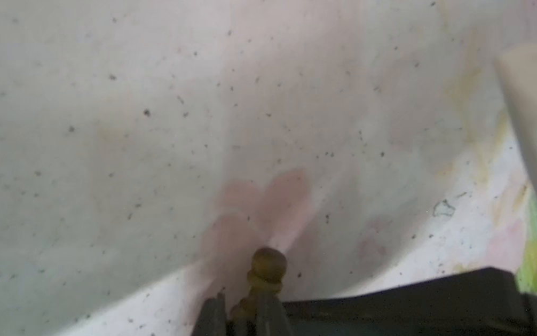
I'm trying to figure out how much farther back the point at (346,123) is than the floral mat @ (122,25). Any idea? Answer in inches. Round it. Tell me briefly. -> The difference in camera distance, the point at (346,123) minus the floral mat @ (122,25), is 2in.
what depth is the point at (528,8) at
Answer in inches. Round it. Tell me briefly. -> The estimated depth of the point at (528,8) from the camera is 6in.
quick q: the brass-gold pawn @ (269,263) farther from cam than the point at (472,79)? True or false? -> false
